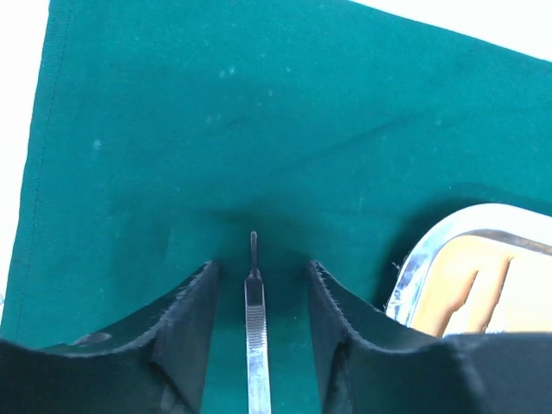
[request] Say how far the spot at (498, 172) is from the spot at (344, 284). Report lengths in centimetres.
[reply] 8.4cm
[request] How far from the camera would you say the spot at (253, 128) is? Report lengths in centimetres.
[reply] 14.0cm, roughly.
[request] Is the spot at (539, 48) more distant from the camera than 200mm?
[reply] nope
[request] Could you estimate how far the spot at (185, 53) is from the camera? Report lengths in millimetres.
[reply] Looks like 135mm.
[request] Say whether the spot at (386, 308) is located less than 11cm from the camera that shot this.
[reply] nope
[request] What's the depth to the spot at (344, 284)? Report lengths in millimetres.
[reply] It's roughly 151mm from the lens.
